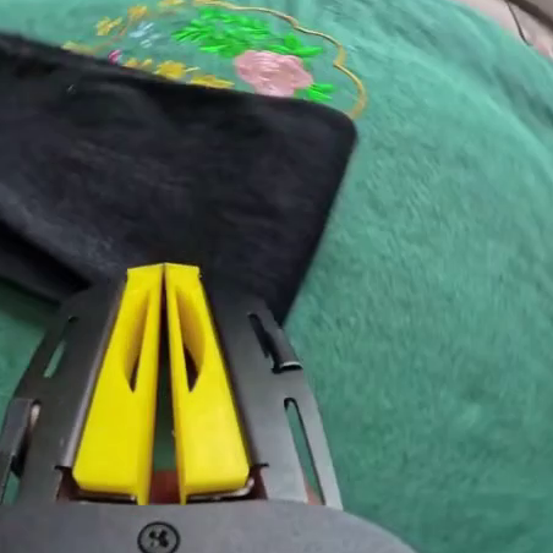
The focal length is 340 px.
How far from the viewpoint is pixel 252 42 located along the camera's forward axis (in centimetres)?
37.8

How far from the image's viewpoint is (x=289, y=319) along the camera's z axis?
257 mm

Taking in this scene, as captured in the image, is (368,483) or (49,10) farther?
(49,10)

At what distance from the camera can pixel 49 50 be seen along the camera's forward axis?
32.0 cm

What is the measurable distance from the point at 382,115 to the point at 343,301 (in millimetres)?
213

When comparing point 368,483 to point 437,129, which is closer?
point 368,483

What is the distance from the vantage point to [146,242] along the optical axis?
0.833 ft

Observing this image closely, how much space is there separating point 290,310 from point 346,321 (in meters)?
0.044

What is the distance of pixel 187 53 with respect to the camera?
35.9cm

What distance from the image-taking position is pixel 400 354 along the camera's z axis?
26.2 cm

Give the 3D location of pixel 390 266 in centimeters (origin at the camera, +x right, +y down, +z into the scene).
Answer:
(9.5, -0.9, 28.6)

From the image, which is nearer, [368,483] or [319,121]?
[368,483]

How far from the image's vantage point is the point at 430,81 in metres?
0.388

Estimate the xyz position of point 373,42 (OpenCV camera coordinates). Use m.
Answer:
(0.151, -0.308, 0.410)

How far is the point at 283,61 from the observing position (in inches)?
14.49

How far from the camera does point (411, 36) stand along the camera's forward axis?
0.435m

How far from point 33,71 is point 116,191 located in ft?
0.784

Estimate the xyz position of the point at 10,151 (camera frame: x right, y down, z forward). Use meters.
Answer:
(-0.258, -0.132, 0.262)

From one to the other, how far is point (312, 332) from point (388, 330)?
6.1cm

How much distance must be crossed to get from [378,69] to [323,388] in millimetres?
367

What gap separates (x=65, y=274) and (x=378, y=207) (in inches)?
10.62
